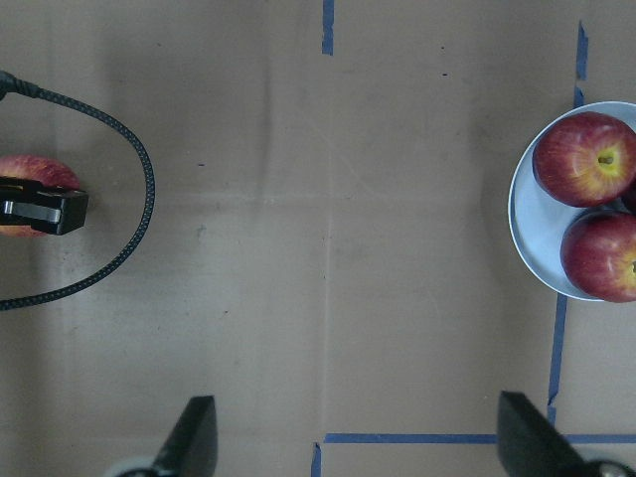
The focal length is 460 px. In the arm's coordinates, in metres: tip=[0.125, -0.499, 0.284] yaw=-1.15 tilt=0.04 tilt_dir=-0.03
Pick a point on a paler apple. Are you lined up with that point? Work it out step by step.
Paler apple: at (599, 242)
Spot straight below the gripper: (329, 281)
Offset right in the image ~ 0.227 m
Offset up in the image ~ 0.037 m
Image right, in the arm's axes = (cos(yaw), sin(yaw)) = (cos(-1.15), sin(-1.15)) = (0.408, -0.913)
Image up, in the arm's axes = (-sin(yaw), cos(yaw)) = (0.913, 0.408)
Move = offset right * image right + offset up * image up = 0.227 * (0.408, -0.913) + 0.037 * (0.913, 0.408) = (0.126, -0.192) m
Target = tip + move = (0.125, -0.499) + (0.126, -0.192) = (0.251, -0.691) m
Length of the move = sqrt(0.126**2 + (-0.192)**2) = 0.230 m
Lined up (within 0.02 m)? 0.230 >= 0.02, so no
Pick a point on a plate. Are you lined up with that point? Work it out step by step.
Plate: at (540, 219)
Spot straight below the gripper: (329, 281)
Offset right in the image ~ 0.199 m
Offset up in the image ~ 0.056 m
Image right, in the arm's axes = (cos(yaw), sin(yaw)) = (cos(-1.15), sin(-1.15)) = (0.408, -0.913)
Image up, in the arm's axes = (-sin(yaw), cos(yaw)) = (0.913, 0.408)
Move = offset right * image right + offset up * image up = 0.199 * (0.408, -0.913) + 0.056 * (0.913, 0.408) = (0.132, -0.159) m
Target = tip + move = (0.125, -0.499) + (0.132, -0.159) = (0.257, -0.658) m
Length of the move = sqrt(0.132**2 + (-0.159)**2) = 0.207 m
Lined up (within 0.02 m)? 0.207 >= 0.02, so no
